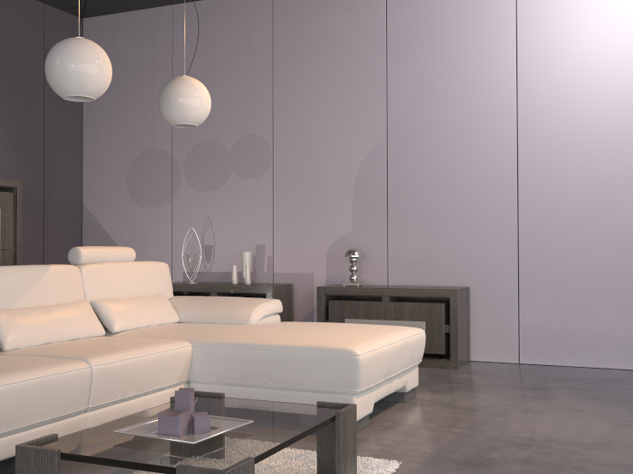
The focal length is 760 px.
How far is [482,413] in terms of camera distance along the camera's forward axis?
12.6 ft

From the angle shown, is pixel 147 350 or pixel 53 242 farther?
pixel 53 242

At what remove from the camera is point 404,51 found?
585 centimetres

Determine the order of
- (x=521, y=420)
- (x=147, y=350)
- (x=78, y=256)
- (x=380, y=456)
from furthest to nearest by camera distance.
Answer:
1. (x=78, y=256)
2. (x=521, y=420)
3. (x=147, y=350)
4. (x=380, y=456)

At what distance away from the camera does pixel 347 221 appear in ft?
19.8

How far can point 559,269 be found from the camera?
5.36 metres

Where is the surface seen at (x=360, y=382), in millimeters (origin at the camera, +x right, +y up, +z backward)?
(199, -655, -3412)

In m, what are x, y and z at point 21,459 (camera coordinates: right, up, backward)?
(-0.85, -0.64, -2.20)

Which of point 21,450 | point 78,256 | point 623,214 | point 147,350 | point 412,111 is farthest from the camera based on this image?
point 412,111

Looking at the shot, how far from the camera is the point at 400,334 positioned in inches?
156

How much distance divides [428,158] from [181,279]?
2.43 metres

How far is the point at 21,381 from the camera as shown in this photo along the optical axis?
2756 mm

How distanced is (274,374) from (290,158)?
2.97 m

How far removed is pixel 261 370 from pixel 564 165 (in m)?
2.91

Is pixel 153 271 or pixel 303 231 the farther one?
pixel 303 231

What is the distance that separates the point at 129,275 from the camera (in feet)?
14.4

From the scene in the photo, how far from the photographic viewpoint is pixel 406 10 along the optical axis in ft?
19.2

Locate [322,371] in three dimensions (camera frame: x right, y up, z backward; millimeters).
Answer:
(26, -613, -3464)

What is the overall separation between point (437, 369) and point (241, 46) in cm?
316

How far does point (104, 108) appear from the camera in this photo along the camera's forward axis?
23.1ft

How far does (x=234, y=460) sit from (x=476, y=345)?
3805 mm

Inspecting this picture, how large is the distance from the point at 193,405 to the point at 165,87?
2437 mm

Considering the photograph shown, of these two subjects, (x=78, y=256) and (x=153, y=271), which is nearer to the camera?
(x=78, y=256)
